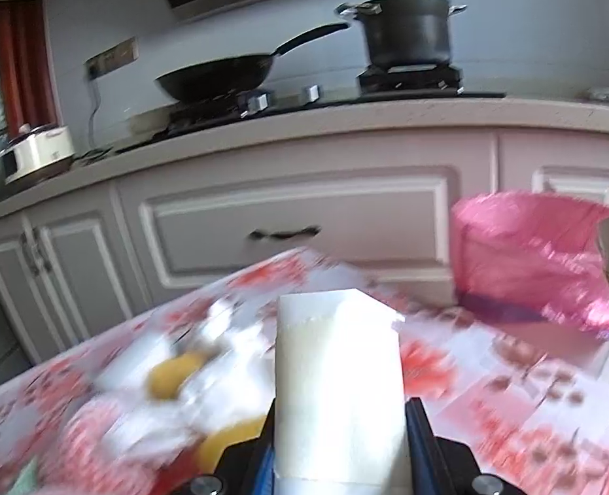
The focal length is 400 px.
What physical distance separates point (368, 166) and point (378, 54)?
31.0 cm

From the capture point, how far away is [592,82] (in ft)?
2.884

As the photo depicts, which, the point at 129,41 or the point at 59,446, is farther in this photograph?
the point at 129,41

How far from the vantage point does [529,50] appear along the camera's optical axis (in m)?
0.914

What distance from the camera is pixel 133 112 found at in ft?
4.375

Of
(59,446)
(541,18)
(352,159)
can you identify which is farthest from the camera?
(541,18)

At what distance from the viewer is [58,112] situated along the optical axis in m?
1.425

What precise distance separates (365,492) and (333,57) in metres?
1.198

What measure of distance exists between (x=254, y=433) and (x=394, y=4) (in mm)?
790

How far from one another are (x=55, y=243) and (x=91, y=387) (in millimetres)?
713

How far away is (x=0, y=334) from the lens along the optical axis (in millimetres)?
1249

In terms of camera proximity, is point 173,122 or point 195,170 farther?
point 173,122

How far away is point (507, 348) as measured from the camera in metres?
0.315

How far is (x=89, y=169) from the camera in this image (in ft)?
2.503

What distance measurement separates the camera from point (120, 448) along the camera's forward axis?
0.190 metres

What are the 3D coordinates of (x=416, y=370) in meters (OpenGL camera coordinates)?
(0.092, -0.101, -0.314)

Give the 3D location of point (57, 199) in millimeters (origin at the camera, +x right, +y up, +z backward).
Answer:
(-600, 138, -849)

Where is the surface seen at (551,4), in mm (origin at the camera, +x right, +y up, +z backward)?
(656, 734, -836)

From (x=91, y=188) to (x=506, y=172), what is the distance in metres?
0.818

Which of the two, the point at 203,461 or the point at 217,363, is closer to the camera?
the point at 203,461

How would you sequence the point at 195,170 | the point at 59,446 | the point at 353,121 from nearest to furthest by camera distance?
the point at 59,446
the point at 353,121
the point at 195,170

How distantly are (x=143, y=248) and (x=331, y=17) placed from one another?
814 millimetres

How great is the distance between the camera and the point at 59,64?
134.3cm
